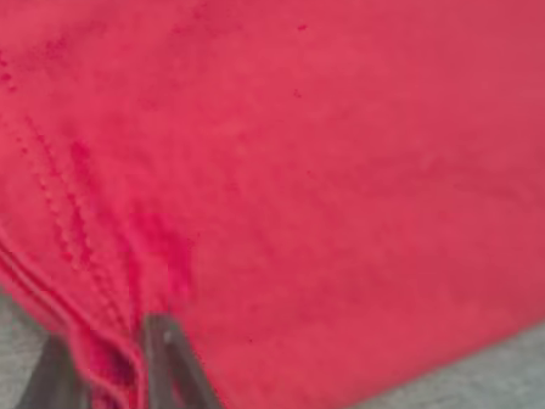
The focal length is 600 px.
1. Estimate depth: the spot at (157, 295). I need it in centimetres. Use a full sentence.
From where the picture was taken, the spot at (157, 295) is about 9.3 cm away.
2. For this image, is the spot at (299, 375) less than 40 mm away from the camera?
no
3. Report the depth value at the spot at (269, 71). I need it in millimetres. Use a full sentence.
The spot at (269, 71) is at a depth of 119 mm.
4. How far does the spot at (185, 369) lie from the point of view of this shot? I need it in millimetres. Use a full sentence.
The depth of the spot at (185, 369) is 83 mm.
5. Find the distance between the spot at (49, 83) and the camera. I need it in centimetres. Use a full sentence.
The distance between the lens and the spot at (49, 83) is 10.8 cm.
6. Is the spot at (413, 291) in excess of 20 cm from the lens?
no
